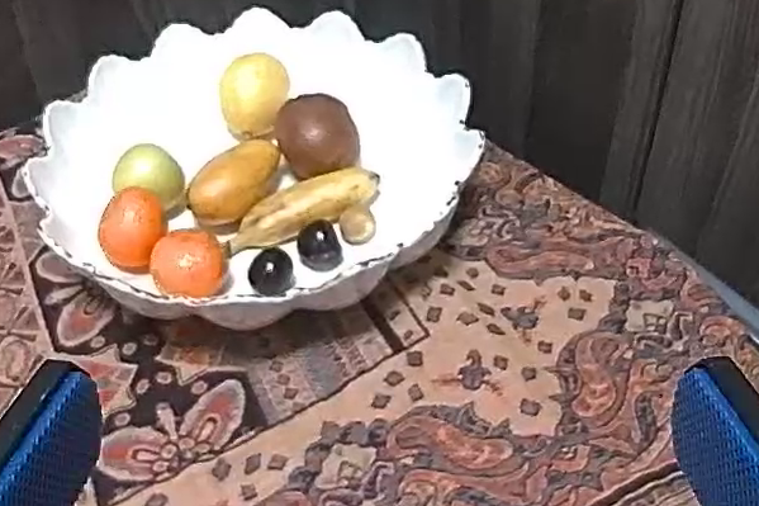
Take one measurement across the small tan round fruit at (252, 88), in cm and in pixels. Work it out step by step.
Physical size ≈ 5.9 cm
Edge pixels: (231, 130), (270, 56)
Apparent size = √((270 - 231)² + (130 - 56)²) = 84 px
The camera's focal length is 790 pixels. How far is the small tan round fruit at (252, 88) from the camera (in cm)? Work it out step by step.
Depth = focal length × physical size / apparent size = 790 × 5.9 / 84 = 55.5 cm
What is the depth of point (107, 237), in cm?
43.8
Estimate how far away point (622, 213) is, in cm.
57.1
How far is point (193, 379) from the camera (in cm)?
41.0
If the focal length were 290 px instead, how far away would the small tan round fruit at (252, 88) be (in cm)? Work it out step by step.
Depth = focal length × physical size / apparent size = 290 × 5.9 / 84 = 20.4 cm
